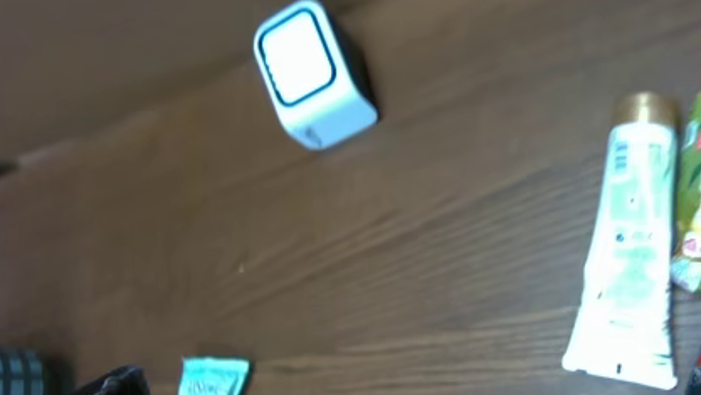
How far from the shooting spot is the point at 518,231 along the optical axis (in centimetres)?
45.7

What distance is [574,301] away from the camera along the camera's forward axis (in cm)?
41.6

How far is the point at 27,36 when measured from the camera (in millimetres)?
676

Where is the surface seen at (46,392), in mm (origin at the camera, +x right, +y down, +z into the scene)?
(-360, 234, 694)

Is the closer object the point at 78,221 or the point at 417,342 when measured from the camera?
the point at 417,342

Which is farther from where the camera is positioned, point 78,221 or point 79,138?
point 79,138

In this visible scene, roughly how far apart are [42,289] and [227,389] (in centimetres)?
41.8

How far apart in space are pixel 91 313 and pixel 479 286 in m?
0.539

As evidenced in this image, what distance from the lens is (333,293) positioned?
21.55 inches

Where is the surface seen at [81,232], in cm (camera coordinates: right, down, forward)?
(-37.3, 5.0, 81.1)

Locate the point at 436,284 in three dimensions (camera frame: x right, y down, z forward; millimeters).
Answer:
(79, 79, 488)

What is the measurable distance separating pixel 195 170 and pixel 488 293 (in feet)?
1.363

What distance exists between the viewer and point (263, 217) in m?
0.626

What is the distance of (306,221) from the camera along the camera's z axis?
59.0 centimetres

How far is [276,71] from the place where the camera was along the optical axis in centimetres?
56.1

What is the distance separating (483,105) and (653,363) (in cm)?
26.7

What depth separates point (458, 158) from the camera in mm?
507

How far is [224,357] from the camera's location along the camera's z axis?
1.991 feet

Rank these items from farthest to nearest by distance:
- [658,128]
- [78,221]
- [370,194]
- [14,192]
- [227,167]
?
[14,192] → [78,221] → [227,167] → [370,194] → [658,128]

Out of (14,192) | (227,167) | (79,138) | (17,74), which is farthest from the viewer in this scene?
(14,192)

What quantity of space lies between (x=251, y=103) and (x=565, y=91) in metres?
0.382

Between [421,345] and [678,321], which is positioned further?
[421,345]

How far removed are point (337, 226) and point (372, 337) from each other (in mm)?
120
